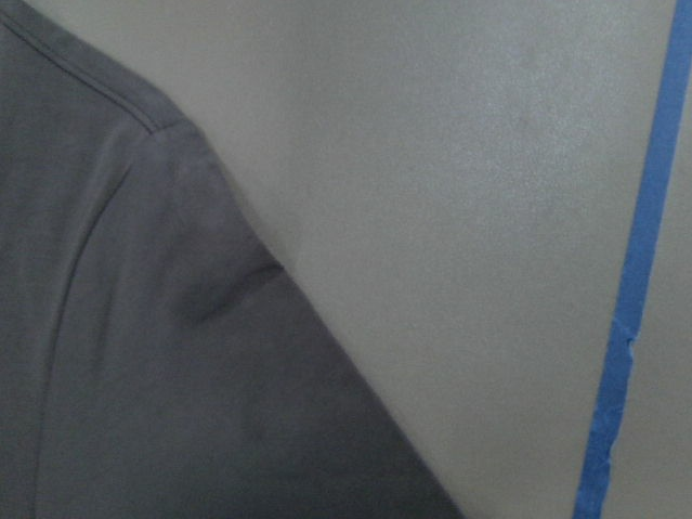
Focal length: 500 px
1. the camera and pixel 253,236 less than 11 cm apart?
No.
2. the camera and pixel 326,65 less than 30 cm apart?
Yes.
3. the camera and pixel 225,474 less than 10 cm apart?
No.
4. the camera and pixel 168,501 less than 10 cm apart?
No.
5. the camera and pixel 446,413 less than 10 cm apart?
No.
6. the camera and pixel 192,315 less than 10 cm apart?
No.
